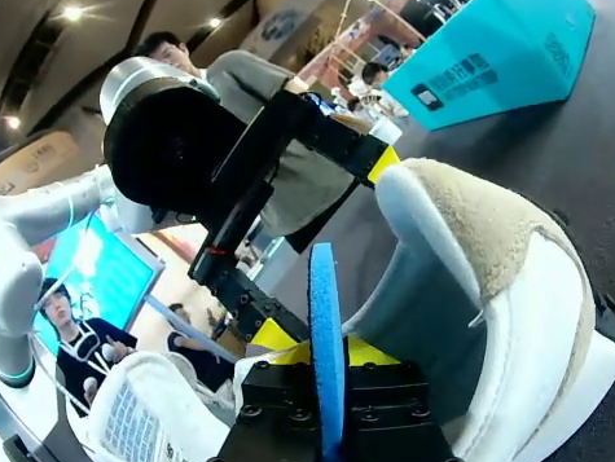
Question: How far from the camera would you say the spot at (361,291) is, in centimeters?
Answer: 32.1 cm

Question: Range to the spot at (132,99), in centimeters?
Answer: 10.0 cm

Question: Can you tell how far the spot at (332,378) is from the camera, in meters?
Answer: 0.069 m

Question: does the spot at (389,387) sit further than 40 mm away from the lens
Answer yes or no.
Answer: yes

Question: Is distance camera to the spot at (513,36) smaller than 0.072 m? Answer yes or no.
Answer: no

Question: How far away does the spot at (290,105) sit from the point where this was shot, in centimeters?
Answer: 14.4 cm

